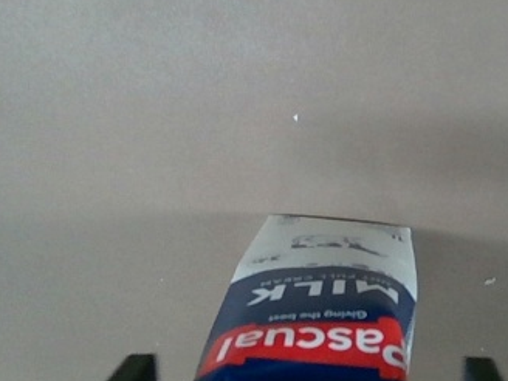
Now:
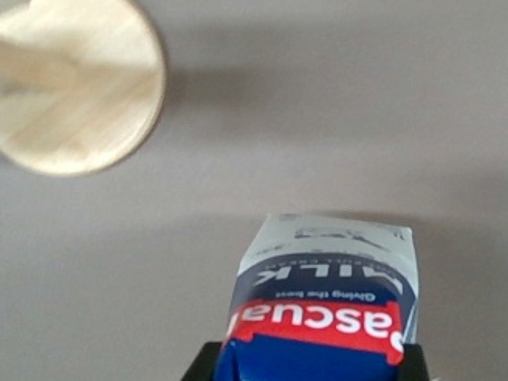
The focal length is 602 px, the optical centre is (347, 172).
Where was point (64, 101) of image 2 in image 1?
out of view
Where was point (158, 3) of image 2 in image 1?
out of view
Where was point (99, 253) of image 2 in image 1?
[88, 85]
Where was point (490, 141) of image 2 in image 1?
out of view
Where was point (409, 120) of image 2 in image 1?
out of view
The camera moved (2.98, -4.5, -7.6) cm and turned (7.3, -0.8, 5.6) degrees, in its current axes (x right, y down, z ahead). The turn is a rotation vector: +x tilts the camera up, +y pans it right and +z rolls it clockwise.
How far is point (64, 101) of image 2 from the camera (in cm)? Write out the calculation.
Same point in image 1: out of view, so can't triangulate
Depth by eye ≈ 37.4 cm
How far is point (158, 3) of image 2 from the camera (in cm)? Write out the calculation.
Same point in image 1: out of view, so can't triangulate
Depth by eye ≈ 38.2 cm
